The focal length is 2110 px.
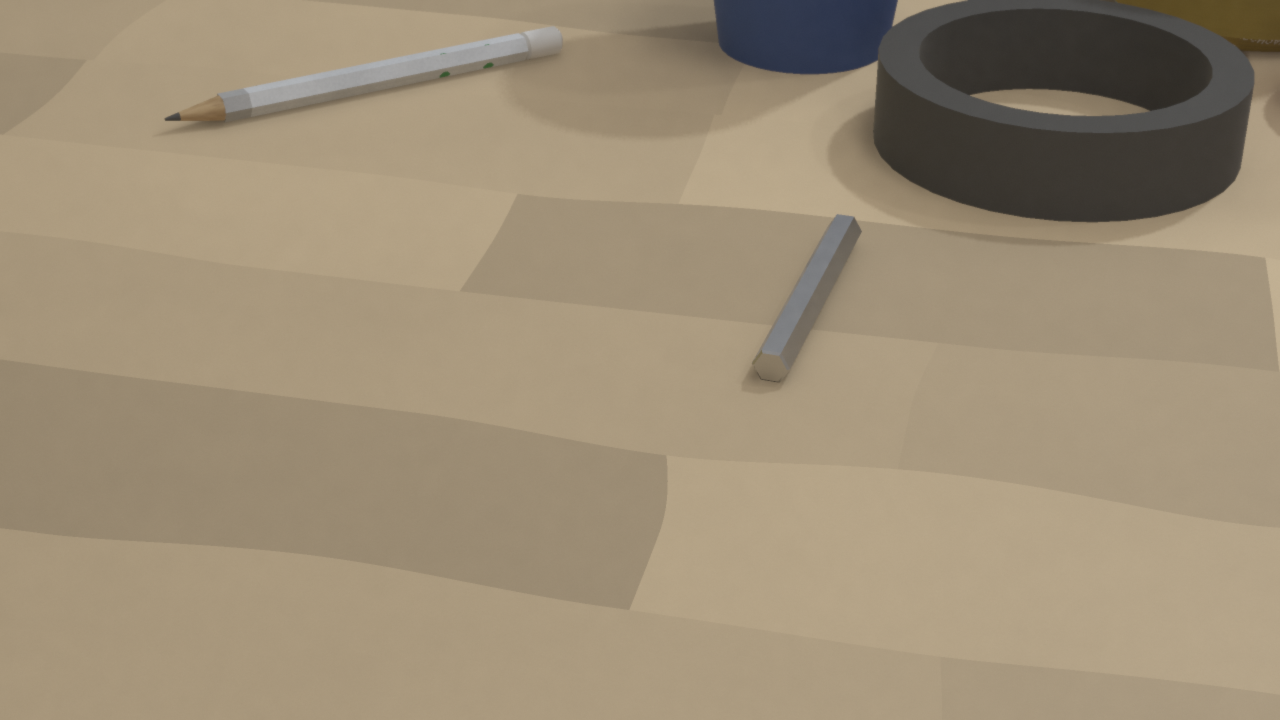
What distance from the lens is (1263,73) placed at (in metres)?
0.610

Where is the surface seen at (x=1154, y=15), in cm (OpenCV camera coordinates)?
(14.2, -9.5, 58.2)

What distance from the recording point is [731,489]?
1.366 ft

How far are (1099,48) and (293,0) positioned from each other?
247mm

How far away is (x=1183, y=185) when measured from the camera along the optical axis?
0.525 m

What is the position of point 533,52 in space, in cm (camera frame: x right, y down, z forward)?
(-3.1, -8.9, 61.1)

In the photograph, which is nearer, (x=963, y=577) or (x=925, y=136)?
(x=963, y=577)

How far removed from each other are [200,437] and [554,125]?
0.175 metres

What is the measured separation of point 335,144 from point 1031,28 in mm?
196

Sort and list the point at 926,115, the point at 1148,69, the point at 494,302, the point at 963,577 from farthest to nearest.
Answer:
the point at 1148,69 → the point at 926,115 → the point at 494,302 → the point at 963,577

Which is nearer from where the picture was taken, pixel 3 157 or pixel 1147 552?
pixel 1147 552

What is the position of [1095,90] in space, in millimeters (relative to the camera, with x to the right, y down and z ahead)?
(128, -76, 594)

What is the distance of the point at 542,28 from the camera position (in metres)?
0.615

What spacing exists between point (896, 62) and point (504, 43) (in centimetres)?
12.1

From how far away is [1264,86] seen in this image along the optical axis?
0.601 metres

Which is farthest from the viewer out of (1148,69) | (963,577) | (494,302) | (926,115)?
(1148,69)

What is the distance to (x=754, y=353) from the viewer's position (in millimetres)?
464

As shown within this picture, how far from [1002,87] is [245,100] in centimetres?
21.1

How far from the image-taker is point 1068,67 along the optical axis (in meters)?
0.593

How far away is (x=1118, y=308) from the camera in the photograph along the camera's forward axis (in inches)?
19.04

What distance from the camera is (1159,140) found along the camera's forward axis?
515 millimetres

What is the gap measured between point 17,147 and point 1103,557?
0.313m
